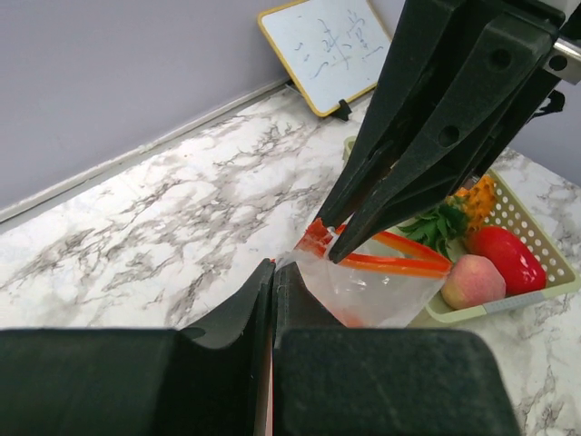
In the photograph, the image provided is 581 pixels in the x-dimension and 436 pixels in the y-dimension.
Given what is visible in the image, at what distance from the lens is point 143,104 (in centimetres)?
56.5

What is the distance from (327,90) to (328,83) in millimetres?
16

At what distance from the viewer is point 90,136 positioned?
0.531 m

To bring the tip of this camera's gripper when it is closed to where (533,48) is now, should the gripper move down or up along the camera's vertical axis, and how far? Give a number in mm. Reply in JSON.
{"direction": "up", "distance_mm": 78}

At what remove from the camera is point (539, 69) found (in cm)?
14.5

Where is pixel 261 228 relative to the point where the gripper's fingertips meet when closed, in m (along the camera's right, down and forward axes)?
(-0.039, -0.010, 0.371)

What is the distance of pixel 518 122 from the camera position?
6.53 inches

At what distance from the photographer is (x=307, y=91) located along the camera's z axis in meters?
0.644

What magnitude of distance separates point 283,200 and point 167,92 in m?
0.266

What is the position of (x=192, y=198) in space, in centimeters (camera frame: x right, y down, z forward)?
(-15.5, -3.7, 54.0)

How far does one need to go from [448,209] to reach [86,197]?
515 millimetres

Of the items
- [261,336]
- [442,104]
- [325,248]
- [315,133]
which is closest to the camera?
[261,336]

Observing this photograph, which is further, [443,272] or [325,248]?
[443,272]

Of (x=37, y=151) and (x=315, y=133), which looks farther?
(x=315, y=133)

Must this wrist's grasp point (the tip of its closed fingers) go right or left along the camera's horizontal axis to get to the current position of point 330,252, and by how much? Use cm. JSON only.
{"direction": "right", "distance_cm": 2.6}

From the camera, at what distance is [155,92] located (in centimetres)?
56.7

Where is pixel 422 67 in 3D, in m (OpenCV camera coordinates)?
(0.054, -0.065, 0.149)

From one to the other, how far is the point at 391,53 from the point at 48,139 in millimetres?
509

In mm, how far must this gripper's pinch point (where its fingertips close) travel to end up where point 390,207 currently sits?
77

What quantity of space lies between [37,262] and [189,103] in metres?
0.349

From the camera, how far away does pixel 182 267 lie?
0.469 metres

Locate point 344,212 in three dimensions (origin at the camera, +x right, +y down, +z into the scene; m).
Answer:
(0.026, -0.006, 0.185)

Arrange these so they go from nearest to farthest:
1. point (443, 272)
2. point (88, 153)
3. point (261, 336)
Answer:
1. point (261, 336)
2. point (443, 272)
3. point (88, 153)

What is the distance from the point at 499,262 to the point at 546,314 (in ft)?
0.358

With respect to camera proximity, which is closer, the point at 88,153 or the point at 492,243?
the point at 492,243

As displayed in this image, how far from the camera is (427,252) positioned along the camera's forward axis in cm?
22.6

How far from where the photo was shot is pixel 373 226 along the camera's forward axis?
18.6cm
